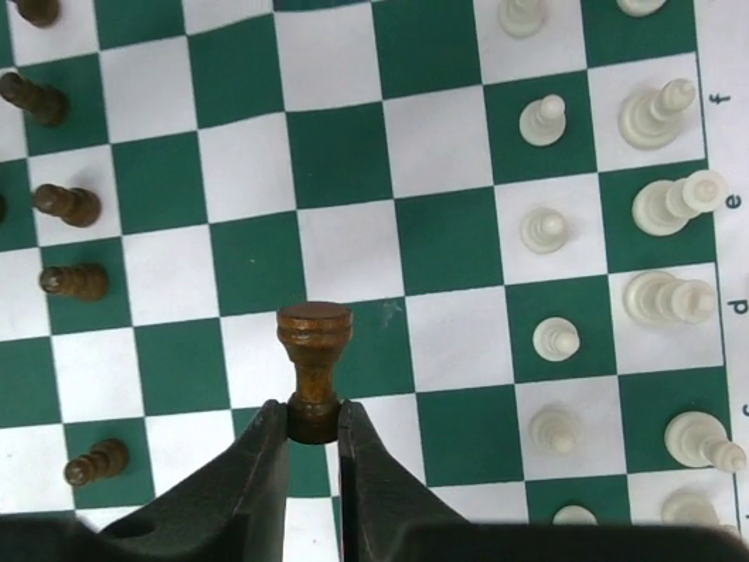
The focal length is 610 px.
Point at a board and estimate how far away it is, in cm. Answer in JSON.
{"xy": [309, 166], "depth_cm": 23.3}
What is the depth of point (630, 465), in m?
0.223
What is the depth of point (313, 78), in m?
0.231
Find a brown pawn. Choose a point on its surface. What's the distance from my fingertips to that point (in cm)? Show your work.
Where the fingertips would meet: at (315, 416), depth: about 14.9 cm
Brown pawn: at (313, 322), depth: about 13.3 cm
Ahead = object depth - fingertip depth = 13.3 - 14.9 = -1.6 cm
Right of the fingertips: about 0.0 cm
Down from the fingertips: about -2.3 cm
Distance = sqrt(ahead^2 + right^2 + down^2) = sqrt((-1.6)^2 + 0.0^2 + (-2.3)^2) = 2.8 cm
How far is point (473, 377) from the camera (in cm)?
22.9
